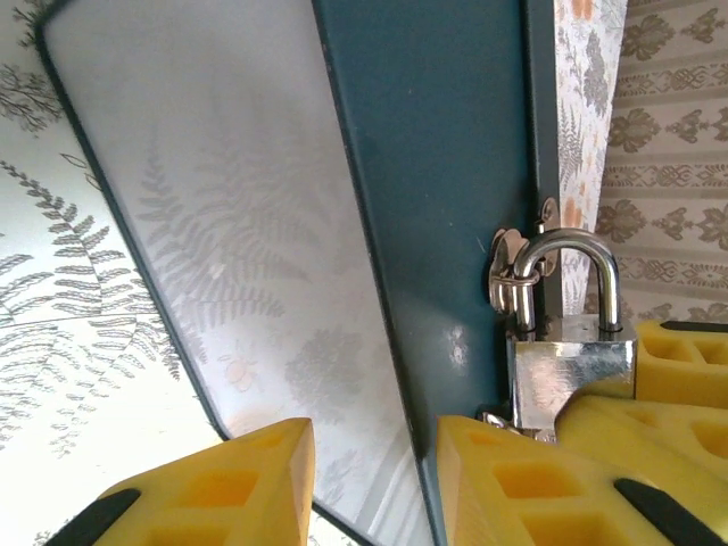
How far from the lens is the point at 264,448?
7.6 centimetres

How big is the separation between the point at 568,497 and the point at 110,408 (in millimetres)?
162

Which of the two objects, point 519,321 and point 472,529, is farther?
point 519,321

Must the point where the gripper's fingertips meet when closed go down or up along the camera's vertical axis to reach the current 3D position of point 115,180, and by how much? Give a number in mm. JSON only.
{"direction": "up", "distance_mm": 67}

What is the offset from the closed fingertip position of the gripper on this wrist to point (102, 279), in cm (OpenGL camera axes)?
(-9.6, 3.2, -6.2)

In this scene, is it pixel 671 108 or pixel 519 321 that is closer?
pixel 519 321

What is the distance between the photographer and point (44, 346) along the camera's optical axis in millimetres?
145

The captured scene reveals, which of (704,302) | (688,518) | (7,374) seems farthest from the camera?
(704,302)

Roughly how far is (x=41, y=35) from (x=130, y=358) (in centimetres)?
11.0

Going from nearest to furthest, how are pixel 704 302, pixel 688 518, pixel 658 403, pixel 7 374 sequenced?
pixel 688 518 → pixel 658 403 → pixel 7 374 → pixel 704 302

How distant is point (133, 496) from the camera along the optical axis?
6.2cm

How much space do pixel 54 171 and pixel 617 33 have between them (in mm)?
728

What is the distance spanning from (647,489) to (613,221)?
0.733 meters

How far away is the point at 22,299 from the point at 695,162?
30.68 inches

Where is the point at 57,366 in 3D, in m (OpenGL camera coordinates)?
(-0.105, -0.032, -0.148)

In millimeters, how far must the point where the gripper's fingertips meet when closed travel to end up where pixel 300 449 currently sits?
20

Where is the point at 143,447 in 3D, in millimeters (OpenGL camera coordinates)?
(-89, -69, -175)

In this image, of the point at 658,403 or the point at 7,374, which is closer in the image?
the point at 658,403

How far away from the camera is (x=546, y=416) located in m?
0.120

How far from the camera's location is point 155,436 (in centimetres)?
17.8

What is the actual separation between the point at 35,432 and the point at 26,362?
2.5 cm

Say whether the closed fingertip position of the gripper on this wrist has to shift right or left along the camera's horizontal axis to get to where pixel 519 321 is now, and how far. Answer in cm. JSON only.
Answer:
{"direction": "right", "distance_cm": 3.9}

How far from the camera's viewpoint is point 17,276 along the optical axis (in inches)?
5.41

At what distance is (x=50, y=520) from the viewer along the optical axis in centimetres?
15.3

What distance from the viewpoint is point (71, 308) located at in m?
0.150

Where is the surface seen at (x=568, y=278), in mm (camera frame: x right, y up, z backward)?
(266, -6, -585)

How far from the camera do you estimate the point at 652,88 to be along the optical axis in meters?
0.669
